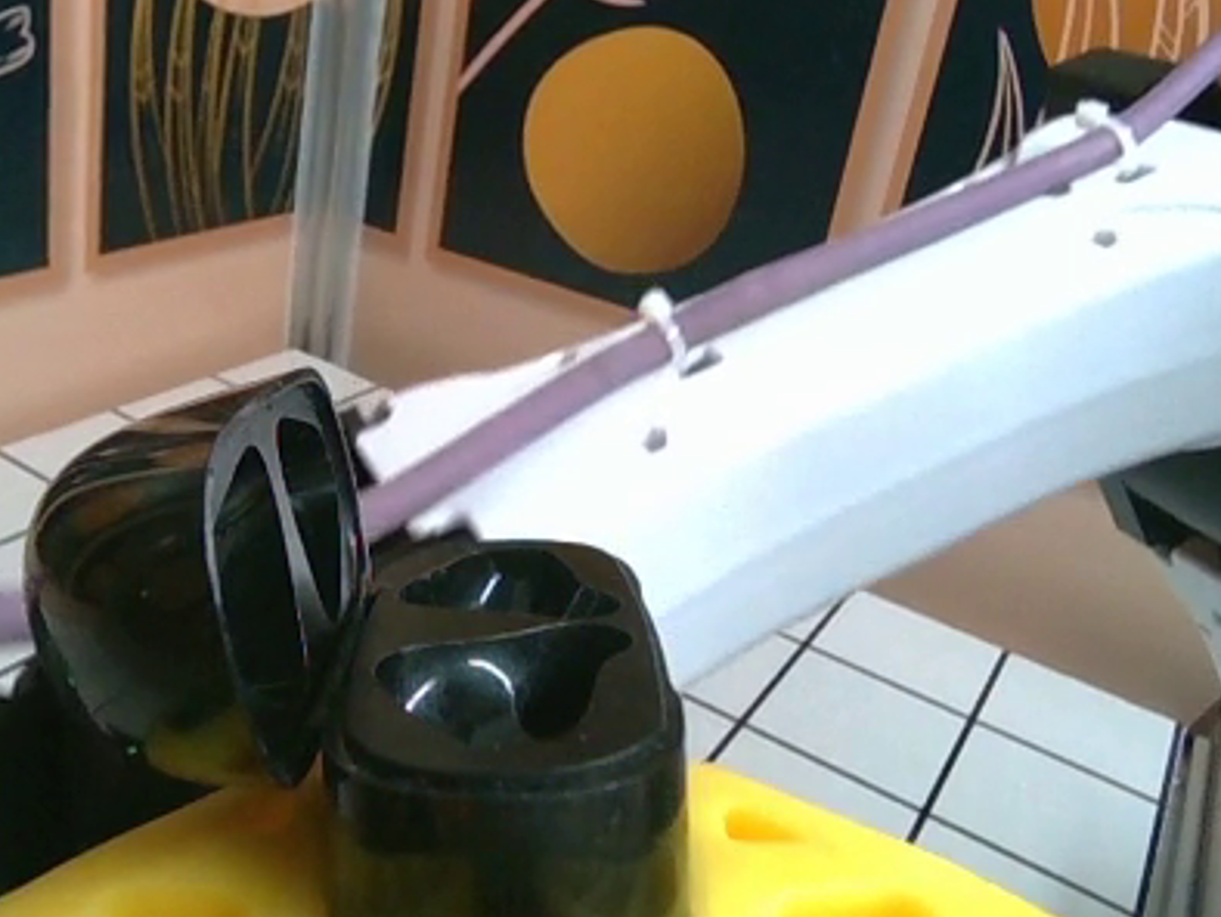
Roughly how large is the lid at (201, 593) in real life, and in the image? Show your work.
Real size: about 2.6 cm
Edges: (165, 412), (239, 783)
Size in the image = sqrt((239 - 165)^2 + (783 - 412)^2) = 378 px
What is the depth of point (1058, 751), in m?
0.674
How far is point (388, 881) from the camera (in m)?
0.066
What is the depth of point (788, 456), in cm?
20.4
